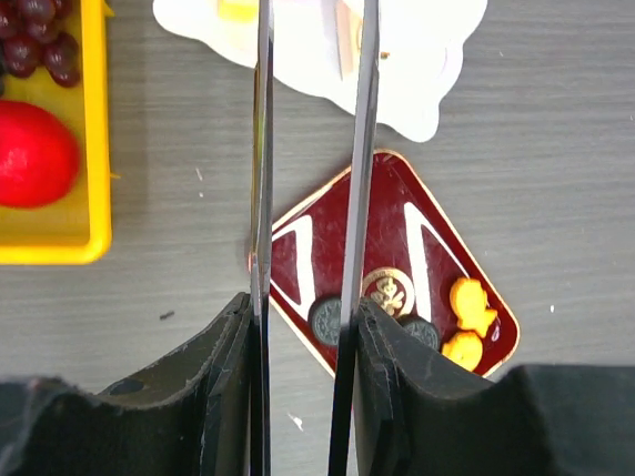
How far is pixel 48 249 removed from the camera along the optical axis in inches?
11.76

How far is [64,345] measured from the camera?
366mm

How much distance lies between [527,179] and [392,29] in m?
0.242

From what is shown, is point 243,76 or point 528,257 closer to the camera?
point 243,76

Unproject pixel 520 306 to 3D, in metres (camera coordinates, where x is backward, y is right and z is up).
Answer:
(-0.433, 0.203, -0.069)

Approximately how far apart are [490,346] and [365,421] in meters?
0.355

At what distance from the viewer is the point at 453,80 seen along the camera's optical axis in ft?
1.229

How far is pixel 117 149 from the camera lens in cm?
35.8

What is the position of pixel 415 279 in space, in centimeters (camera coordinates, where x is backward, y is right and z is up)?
(-40.8, 9.2, -3.9)

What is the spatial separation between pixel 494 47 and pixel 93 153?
351mm

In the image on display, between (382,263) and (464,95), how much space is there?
6.72 inches

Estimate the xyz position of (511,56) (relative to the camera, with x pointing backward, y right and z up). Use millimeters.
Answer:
(-404, 179, 168)

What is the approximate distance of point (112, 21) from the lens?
1.141ft

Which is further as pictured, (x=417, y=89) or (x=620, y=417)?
(x=417, y=89)

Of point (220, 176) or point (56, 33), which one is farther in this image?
point (220, 176)

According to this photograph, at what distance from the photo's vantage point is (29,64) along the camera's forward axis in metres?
0.301

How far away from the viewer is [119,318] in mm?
371

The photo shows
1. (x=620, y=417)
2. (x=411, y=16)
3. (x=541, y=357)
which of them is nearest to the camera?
(x=620, y=417)

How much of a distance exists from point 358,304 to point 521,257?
0.357 meters

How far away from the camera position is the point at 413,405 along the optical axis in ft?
0.206

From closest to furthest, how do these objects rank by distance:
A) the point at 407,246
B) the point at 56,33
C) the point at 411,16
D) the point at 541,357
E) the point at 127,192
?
1. the point at 411,16
2. the point at 56,33
3. the point at 127,192
4. the point at 407,246
5. the point at 541,357

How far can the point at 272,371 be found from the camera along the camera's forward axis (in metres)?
0.398

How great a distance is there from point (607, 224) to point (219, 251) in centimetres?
38.5
